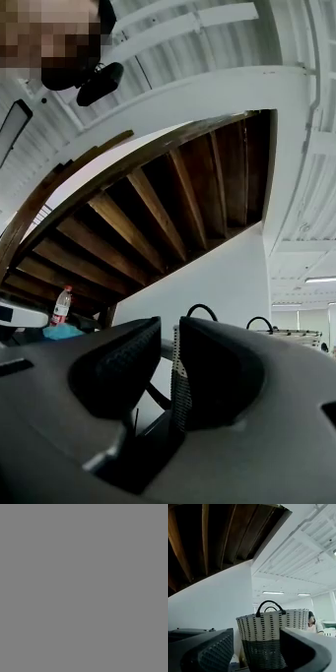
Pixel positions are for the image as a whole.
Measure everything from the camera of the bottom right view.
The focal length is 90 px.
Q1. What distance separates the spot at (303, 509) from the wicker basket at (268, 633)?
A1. ~1.37m

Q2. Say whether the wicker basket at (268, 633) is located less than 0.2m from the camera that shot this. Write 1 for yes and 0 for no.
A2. 0

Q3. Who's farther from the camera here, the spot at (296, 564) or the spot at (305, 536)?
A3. the spot at (296, 564)

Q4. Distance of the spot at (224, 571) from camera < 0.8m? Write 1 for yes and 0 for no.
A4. 0

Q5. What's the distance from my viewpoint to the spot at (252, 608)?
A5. ~1.76m

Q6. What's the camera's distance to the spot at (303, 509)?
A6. ~0.76m

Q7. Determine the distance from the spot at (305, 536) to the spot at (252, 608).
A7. ~1.75m

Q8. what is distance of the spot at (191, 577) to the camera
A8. ~1.28m

